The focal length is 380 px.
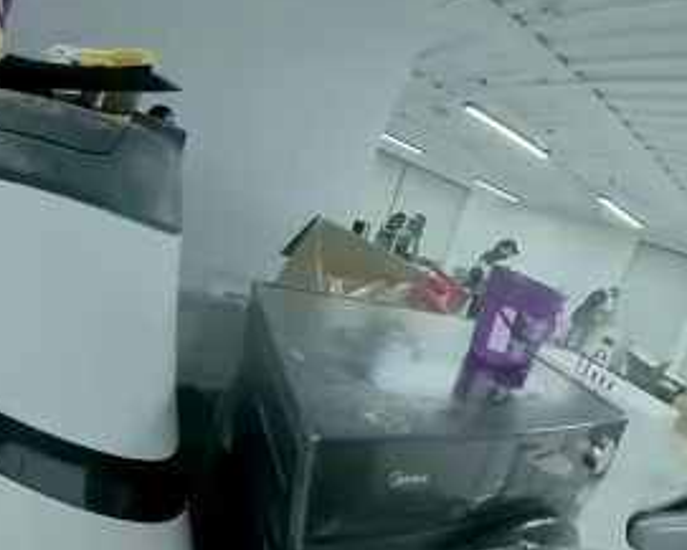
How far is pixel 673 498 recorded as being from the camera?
0.479 ft

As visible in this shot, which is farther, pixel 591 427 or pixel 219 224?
pixel 219 224

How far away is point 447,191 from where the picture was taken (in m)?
5.590

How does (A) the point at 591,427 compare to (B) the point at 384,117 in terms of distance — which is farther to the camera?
(B) the point at 384,117

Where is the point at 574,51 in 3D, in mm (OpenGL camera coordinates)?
(1516, 1789, -2421)

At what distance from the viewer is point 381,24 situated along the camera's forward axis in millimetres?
1659

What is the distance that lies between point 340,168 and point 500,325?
1270 millimetres

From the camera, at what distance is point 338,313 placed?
2.471 feet

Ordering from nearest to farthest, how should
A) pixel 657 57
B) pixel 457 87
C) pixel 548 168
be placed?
pixel 657 57 < pixel 457 87 < pixel 548 168

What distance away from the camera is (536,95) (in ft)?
11.152

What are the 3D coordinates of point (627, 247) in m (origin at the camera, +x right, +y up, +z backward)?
(3.482, 0.524, -3.994)

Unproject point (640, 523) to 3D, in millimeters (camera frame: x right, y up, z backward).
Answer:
(158, -143, -142)

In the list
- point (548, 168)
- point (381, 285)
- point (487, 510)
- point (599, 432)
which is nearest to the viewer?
point (487, 510)

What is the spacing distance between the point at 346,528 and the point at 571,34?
3111 millimetres

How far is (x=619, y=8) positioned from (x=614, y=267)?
335.0cm

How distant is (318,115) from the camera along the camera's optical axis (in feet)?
5.451

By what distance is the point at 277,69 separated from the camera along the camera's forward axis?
5.104ft

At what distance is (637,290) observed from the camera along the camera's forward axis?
154.82 inches

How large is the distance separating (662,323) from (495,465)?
4839 mm

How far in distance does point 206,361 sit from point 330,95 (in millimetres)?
1124

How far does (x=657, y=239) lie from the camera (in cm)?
388.4

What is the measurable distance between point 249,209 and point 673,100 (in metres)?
2.928

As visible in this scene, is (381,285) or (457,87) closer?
(381,285)
